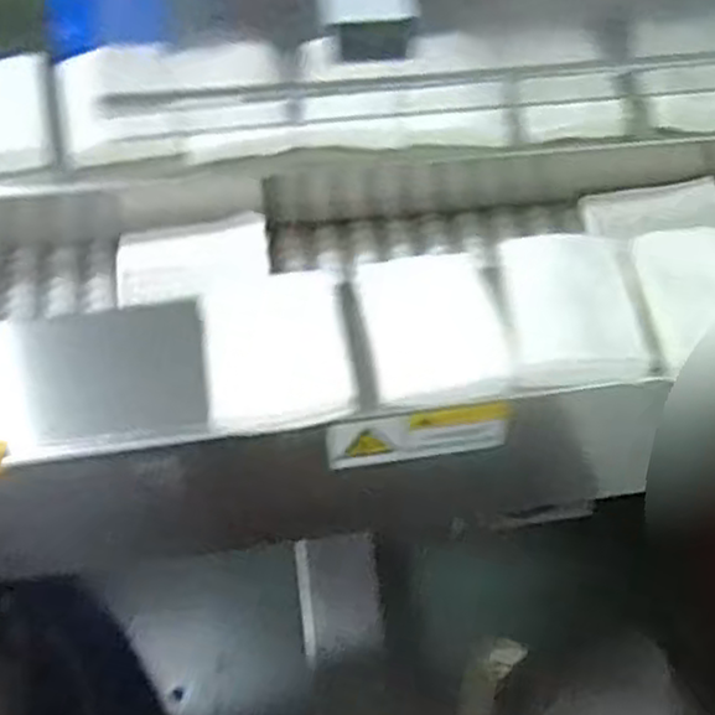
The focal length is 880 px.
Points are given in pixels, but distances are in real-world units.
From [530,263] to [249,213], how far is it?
8.40 inches

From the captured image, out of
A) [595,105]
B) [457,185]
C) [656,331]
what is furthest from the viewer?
[457,185]

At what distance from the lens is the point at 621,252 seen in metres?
0.544

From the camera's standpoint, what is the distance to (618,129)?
24.84 inches

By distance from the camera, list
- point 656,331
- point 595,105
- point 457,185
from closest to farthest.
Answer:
1. point 656,331
2. point 595,105
3. point 457,185

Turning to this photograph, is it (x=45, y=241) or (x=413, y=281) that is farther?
(x=45, y=241)

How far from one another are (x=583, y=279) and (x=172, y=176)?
0.972 ft

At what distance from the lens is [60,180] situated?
629 mm

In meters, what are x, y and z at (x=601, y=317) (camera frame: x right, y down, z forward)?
(0.144, -0.023, 0.509)

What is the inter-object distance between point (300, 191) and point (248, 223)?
0.234 ft

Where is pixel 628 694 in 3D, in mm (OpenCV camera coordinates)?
(206, 255, 637)

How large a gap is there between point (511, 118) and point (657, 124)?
10.8cm

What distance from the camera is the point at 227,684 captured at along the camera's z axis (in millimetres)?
1297

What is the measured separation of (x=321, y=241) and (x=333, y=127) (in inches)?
3.21

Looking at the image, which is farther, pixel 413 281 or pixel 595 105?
pixel 595 105

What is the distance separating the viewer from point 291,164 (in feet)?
2.143

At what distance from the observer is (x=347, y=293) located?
1.793ft

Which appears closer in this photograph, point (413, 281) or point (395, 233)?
point (413, 281)

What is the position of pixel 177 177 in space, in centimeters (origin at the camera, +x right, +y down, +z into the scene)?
(-12.3, -12.4, 64.1)

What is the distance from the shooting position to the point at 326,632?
122.2cm

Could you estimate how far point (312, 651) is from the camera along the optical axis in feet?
3.943

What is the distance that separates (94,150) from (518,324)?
31.0cm

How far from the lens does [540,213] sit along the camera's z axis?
26.55 inches
